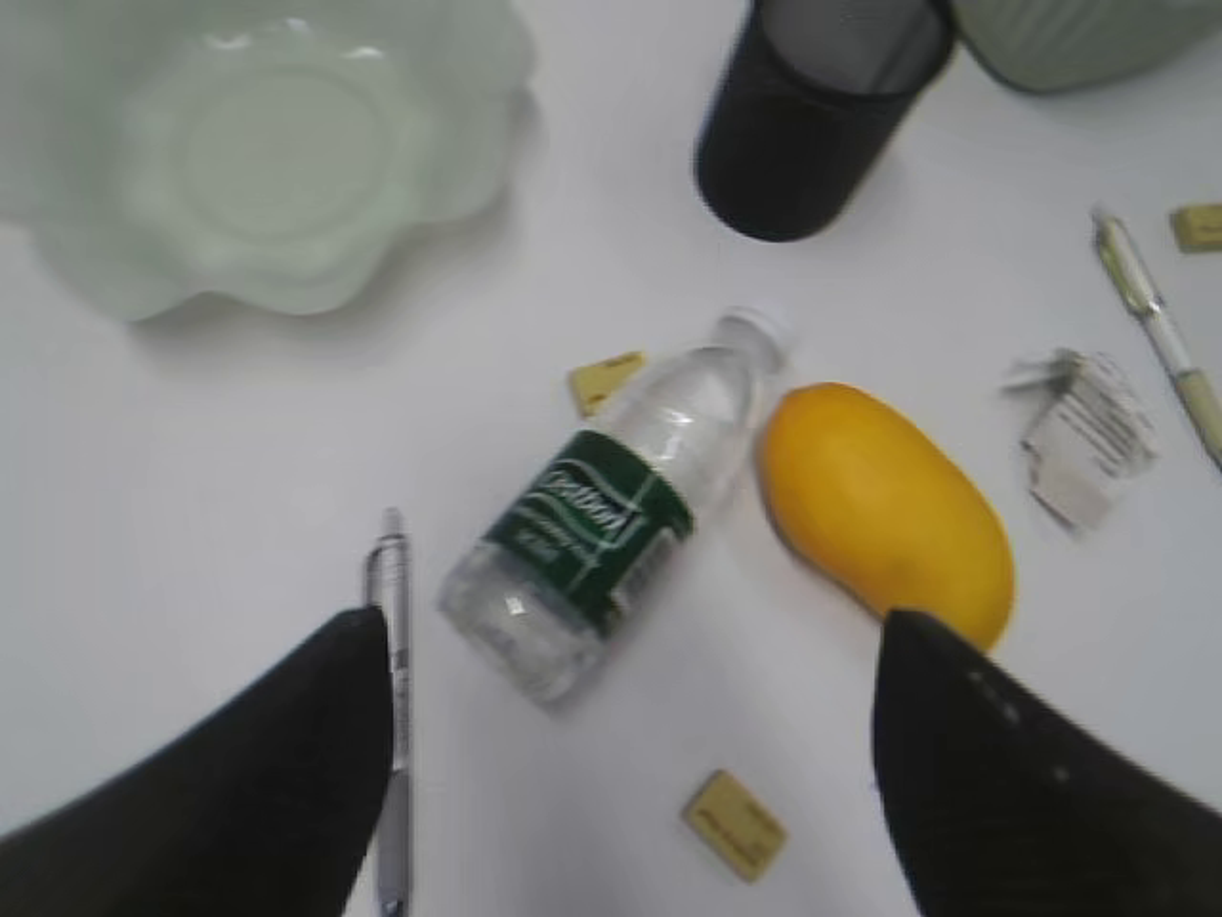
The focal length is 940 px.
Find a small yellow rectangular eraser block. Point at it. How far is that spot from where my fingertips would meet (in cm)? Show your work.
Where the fingertips would meet: at (630, 672), depth ≈ 12.0 cm
Small yellow rectangular eraser block: at (728, 816), depth ≈ 33.5 cm
Ahead = object depth - fingertip depth = 33.5 - 12.0 = 21.5 cm
Right of the fingertips ≈ 3.9 cm
Down from the fingertips ≈ 10.7 cm
Distance = sqrt(ahead^2 + right^2 + down^2) = sqrt(21.5^2 + 3.9^2 + 10.7^2) = 24.3 cm
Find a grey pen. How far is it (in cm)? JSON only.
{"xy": [388, 591], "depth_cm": 34.8}
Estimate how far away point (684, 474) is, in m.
0.334
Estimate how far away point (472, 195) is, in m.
0.379
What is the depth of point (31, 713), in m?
0.328
